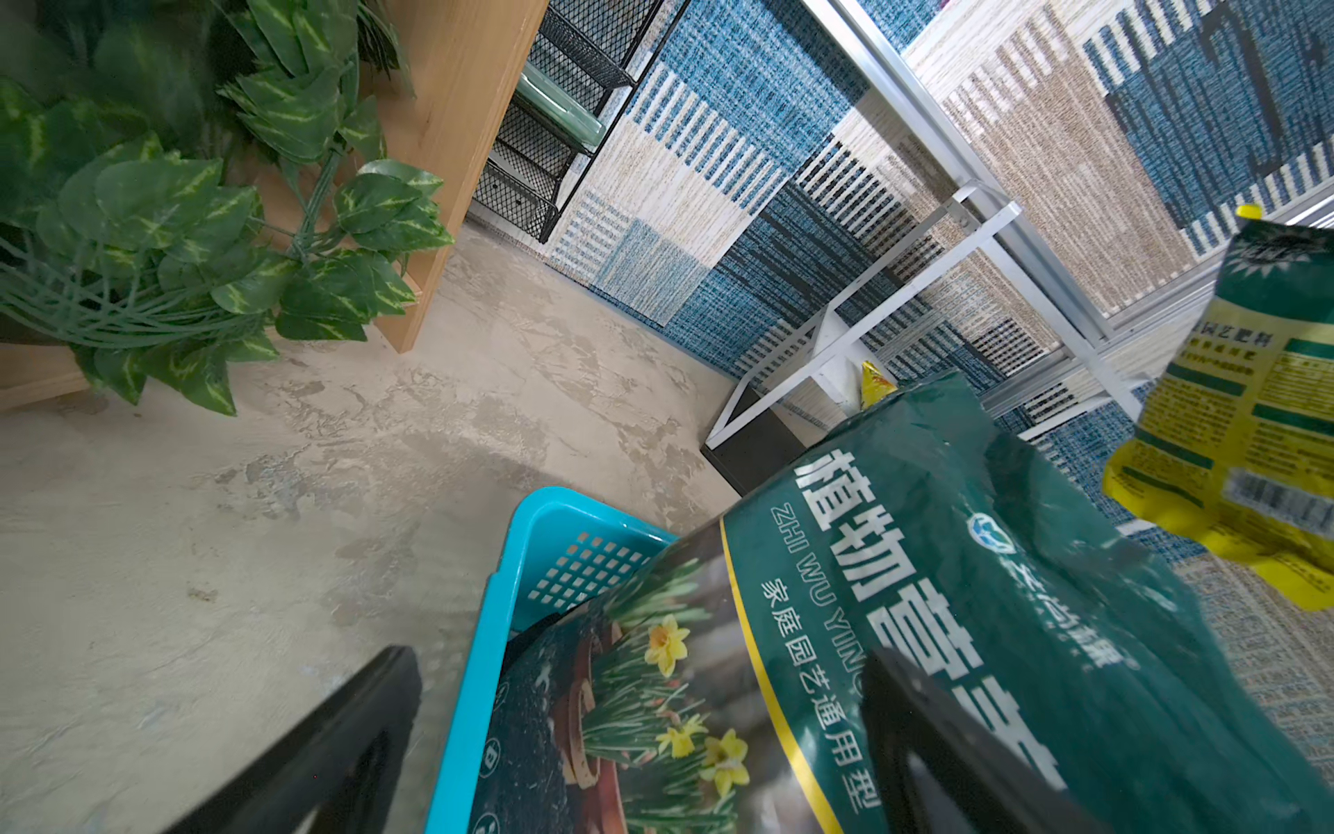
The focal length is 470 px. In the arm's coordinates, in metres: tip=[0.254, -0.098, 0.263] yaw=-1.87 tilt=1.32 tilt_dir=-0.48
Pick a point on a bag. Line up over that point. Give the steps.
Bag: pixel (678, 714)
Where the gripper would land: (356, 815)
Error right in the picture ≈ 0.093 m
Error up in the picture ≈ 0.027 m
Picture right, in the arm's axes = (cos(yaw), sin(yaw)) = (cos(-1.87), sin(-1.87)) = (-0.295, -0.956)
Picture up, in the arm's axes = (-sin(yaw), cos(yaw)) = (0.956, -0.295)
Move = error right · picture right + error up · picture up = 0.093 · (-0.295, -0.956) + 0.027 · (0.956, -0.295) = (-0.002, -0.097) m
Goal = tip + move = (0.254, -0.098) + (-0.002, -0.097) = (0.252, -0.195) m
Length of the move = √((-0.002)² + (-0.097)²) = 0.097 m
Lined up to begin with (within 0.02 m)? 0.097 ≥ 0.02, so no
